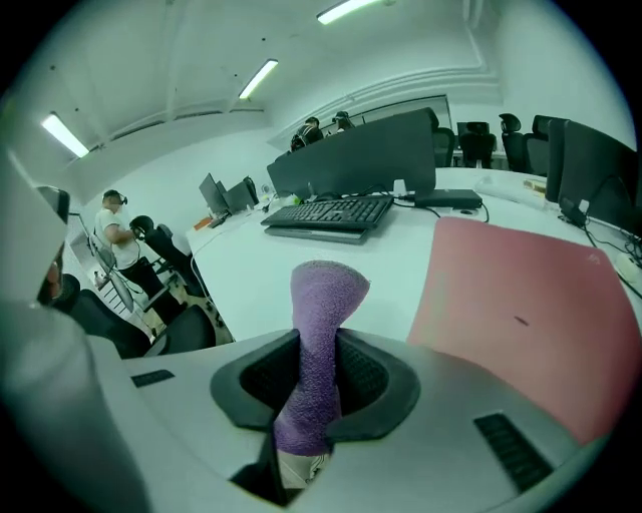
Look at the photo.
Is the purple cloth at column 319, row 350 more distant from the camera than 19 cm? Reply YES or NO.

NO

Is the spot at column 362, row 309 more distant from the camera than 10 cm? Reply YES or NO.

YES

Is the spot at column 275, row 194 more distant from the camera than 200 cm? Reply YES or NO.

NO

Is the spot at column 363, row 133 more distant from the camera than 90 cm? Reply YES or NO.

NO

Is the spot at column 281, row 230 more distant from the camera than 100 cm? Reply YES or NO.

NO

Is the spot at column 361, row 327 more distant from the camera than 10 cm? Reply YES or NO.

YES

